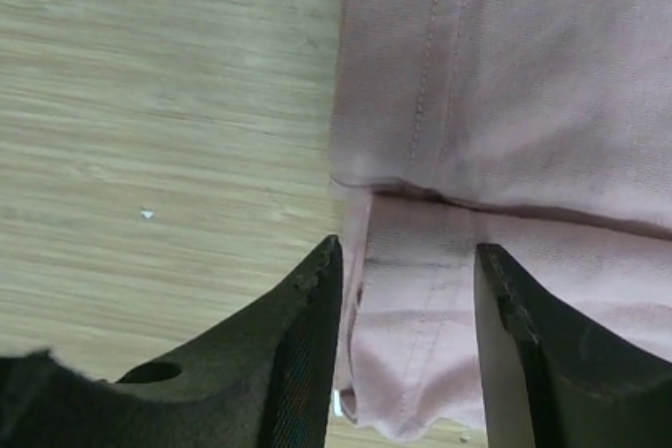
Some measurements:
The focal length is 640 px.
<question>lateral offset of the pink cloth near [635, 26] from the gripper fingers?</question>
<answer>Roughly 5.1cm right for the pink cloth near [635, 26].</answer>
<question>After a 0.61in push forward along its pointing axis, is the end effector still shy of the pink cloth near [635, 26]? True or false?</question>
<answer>true</answer>
